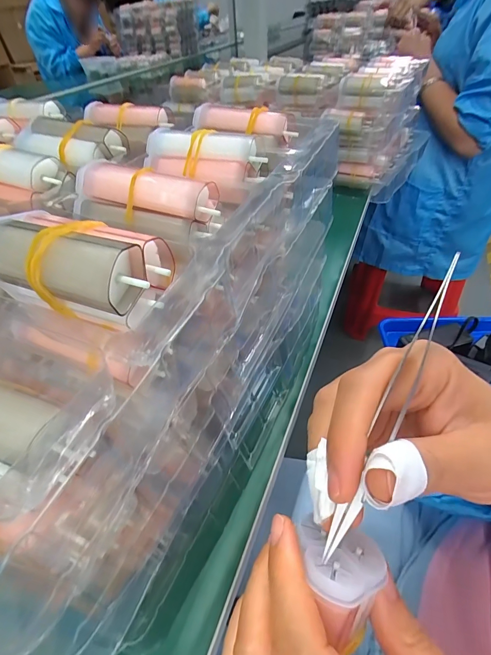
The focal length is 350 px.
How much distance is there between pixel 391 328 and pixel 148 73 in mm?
1580

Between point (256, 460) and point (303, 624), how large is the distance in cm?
13.0

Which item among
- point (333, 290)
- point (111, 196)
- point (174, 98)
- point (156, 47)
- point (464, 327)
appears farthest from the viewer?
point (156, 47)

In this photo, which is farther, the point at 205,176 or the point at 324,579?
the point at 205,176

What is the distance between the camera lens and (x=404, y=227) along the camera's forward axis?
3.101 feet

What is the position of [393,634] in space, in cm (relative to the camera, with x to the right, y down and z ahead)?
(5.7, 11.7, 13.2)

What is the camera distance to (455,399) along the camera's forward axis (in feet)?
0.475

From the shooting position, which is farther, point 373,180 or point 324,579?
point 373,180

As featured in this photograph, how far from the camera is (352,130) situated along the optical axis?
1.522ft

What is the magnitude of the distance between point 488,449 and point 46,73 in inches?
83.38

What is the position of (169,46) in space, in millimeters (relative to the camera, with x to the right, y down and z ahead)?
(-363, -1339, 1653)

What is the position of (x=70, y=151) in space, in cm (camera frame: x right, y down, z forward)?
(-10.4, -10.4, 20.6)

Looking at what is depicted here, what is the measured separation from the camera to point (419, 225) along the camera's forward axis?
3.006 ft

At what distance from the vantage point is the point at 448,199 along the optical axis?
87.7 cm

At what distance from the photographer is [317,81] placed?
48.2 centimetres

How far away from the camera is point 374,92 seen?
0.441m

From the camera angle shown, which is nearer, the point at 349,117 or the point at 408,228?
the point at 349,117

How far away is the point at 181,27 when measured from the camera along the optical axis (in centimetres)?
166.2

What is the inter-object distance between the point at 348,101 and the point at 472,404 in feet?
1.544

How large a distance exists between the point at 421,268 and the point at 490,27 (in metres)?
0.546

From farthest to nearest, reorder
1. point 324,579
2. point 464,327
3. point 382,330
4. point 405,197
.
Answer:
point 405,197, point 382,330, point 464,327, point 324,579

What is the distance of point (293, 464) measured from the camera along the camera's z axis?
0.406m
